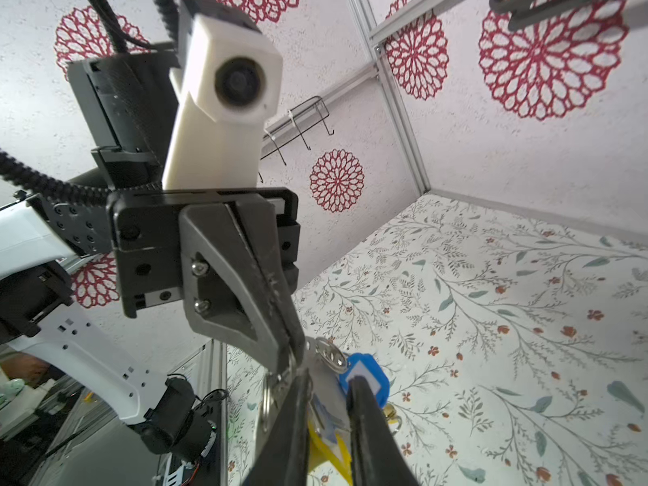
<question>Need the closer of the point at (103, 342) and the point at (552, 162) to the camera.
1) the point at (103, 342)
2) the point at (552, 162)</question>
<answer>1) the point at (103, 342)</answer>
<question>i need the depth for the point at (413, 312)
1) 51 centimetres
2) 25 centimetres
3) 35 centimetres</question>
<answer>1) 51 centimetres</answer>
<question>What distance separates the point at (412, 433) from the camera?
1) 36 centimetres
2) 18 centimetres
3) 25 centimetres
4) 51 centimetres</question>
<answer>1) 36 centimetres</answer>
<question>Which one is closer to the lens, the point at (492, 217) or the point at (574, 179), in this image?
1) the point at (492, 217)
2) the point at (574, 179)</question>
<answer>2) the point at (574, 179)</answer>
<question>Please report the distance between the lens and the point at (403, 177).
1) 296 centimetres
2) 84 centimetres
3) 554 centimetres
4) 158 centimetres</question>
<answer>2) 84 centimetres</answer>
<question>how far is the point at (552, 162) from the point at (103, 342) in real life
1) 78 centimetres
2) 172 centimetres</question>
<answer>1) 78 centimetres</answer>
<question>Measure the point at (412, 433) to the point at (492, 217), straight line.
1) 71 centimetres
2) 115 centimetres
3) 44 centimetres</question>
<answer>3) 44 centimetres</answer>
